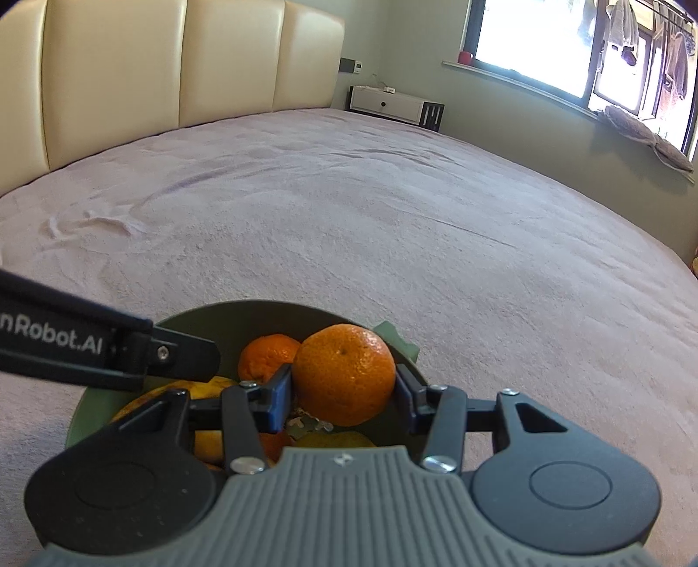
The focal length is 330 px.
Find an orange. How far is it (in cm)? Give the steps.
Pixel: (343, 365)
Edges: (295, 358), (392, 390)
Size in the image = √((392 − 295)² + (390 − 358)²) = 102 px
Real size ≈ 3.8 cm
Depth = focal length × real size ÷ size in the image = 330 × 3.8 ÷ 102 = 12.3 cm
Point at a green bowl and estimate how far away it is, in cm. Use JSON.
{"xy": [231, 323], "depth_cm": 19.2}
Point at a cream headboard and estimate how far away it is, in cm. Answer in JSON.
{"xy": [131, 93], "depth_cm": 64.4}
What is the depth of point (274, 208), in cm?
46.3
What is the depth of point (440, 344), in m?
0.289
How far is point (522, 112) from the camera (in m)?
1.542
